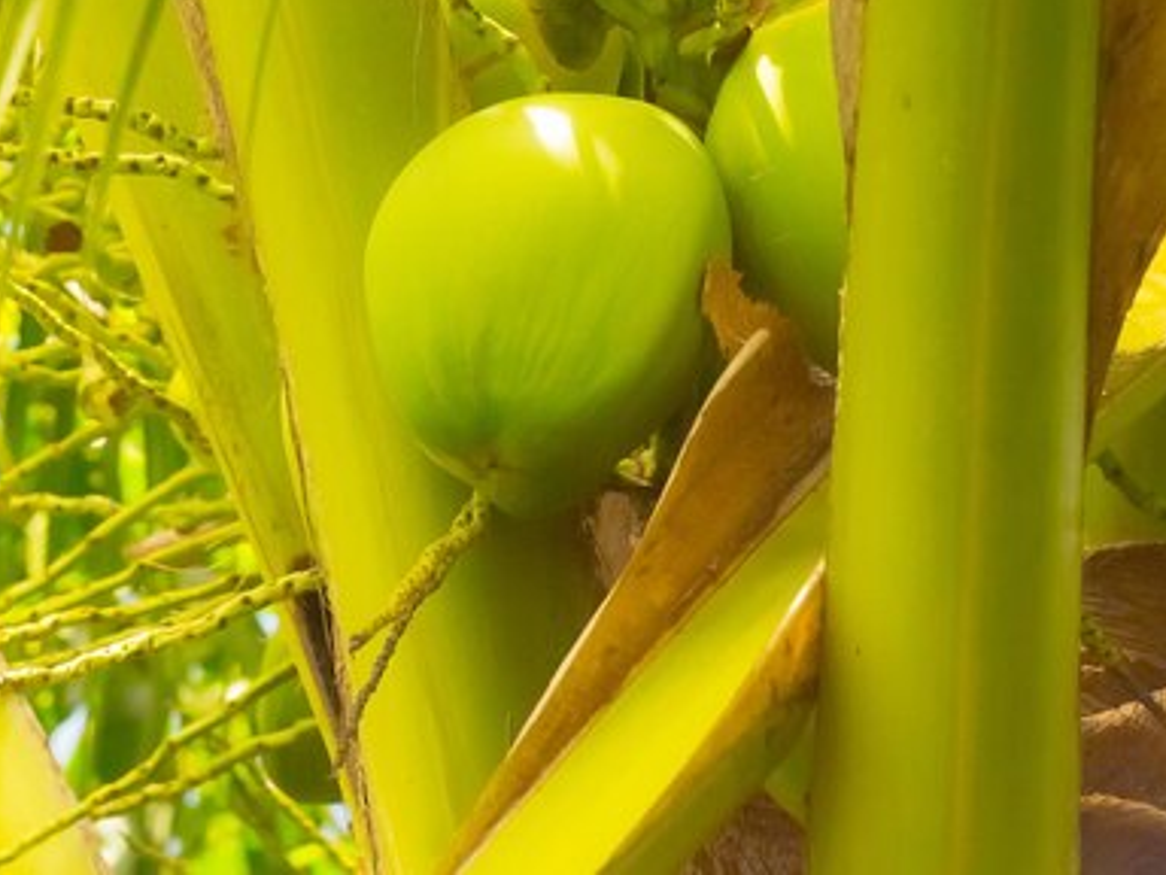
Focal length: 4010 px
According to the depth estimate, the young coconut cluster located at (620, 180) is 203 centimeters from the camera.
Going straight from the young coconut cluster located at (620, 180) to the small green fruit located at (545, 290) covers 7 centimeters.
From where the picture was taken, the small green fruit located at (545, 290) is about 202 centimeters away.
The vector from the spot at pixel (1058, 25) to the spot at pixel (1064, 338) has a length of 15 centimeters.
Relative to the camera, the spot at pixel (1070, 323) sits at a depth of 189 centimeters.
